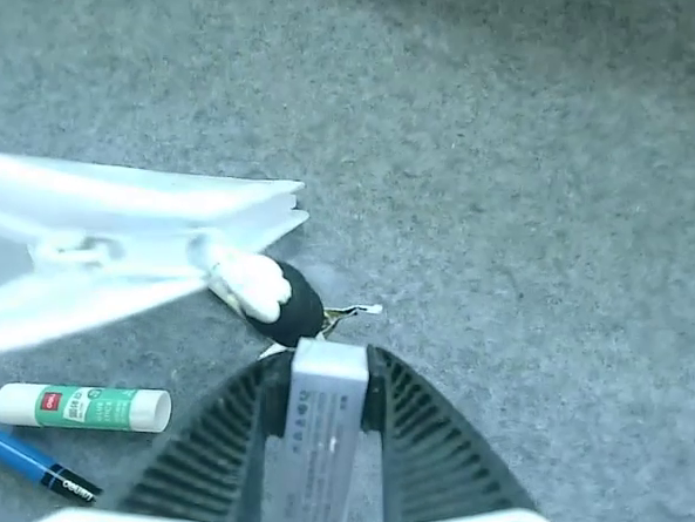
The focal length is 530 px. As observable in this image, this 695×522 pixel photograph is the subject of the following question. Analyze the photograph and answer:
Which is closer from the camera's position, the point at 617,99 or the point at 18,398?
the point at 18,398

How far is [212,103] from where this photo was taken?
0.31m

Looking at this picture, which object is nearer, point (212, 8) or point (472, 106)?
point (472, 106)

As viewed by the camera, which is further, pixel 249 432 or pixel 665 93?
pixel 665 93

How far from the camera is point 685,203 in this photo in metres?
0.27

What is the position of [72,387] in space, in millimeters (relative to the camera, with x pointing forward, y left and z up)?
(262, 135, -62)

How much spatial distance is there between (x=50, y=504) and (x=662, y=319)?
12.29 inches

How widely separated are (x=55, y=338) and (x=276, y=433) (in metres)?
0.22

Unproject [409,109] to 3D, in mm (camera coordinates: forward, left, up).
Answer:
(301, -35, 86)

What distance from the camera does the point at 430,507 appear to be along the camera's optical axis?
3.13 inches

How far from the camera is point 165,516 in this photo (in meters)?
0.07

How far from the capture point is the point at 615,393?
0.817 ft

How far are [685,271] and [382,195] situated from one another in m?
0.16

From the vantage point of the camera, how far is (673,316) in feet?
0.84

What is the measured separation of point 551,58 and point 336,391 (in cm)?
26.5

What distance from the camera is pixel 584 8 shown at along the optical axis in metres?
0.31

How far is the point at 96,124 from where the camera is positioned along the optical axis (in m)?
0.32

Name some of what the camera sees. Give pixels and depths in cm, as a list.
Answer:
- pale flat strip (314, 442): 11.6 cm
